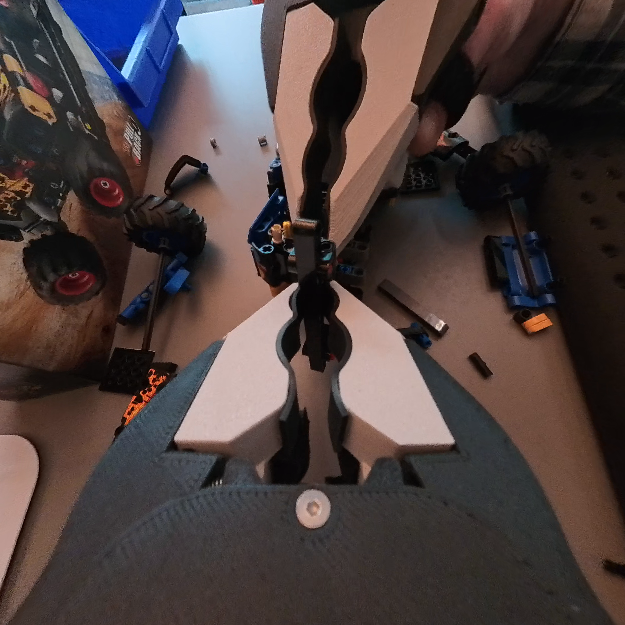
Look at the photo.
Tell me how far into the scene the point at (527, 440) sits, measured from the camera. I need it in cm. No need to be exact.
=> The depth is 16 cm.
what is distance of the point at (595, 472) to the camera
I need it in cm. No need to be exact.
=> 15 cm from the camera.
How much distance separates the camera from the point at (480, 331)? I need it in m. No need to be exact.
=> That's 0.19 m.
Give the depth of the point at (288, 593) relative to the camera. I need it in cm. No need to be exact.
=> Its depth is about 4 cm.
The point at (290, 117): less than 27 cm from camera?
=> yep
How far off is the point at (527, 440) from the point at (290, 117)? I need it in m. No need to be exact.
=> Roughly 0.21 m.
